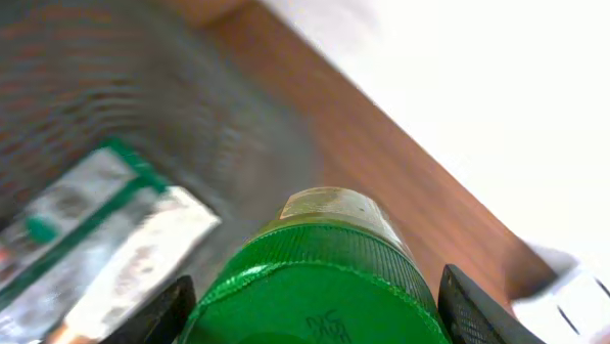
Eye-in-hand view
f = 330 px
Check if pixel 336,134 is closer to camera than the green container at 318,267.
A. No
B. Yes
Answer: A. No
